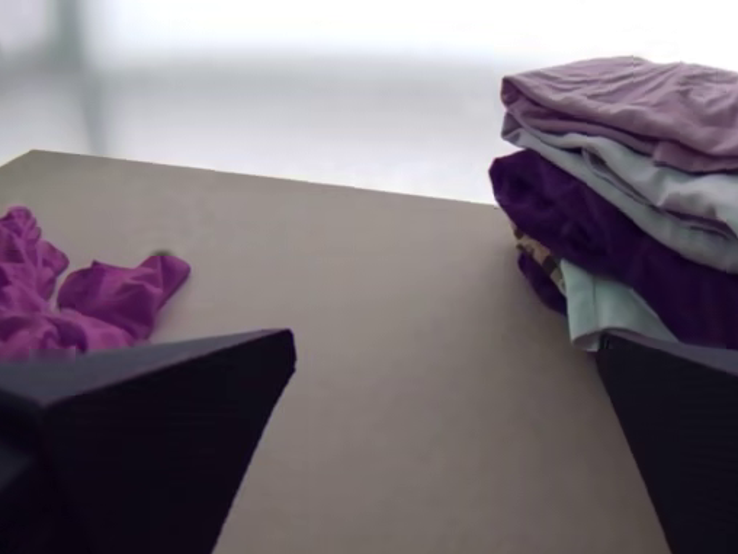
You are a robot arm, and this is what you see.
[request] I'm trying to figure out if point (487, 538) or point (311, 479) is closer to the camera. Which?
[reply] Point (487, 538)
[request] Guess how far point (217, 137) is from the lens. Don't use digits.
[reply] Twenty-nine inches
[request] How far is point (304, 429) to point (487, 538)? Don't use digits.
[reply] Five inches
[request] Camera-to-point (320, 307) range? Don't use digits.
[reply] Sixteen inches
[request] What is the distance between the camera and point (304, 429)? Don't use digits.
[reply] Eleven inches
[request] Point (638, 297) is how far from point (609, 211)? Don't use digits.
[reply] Two inches
[request] Please tell me the depth of point (609, 211) as seen from the camera. Don't use digits.
[reply] Eleven inches
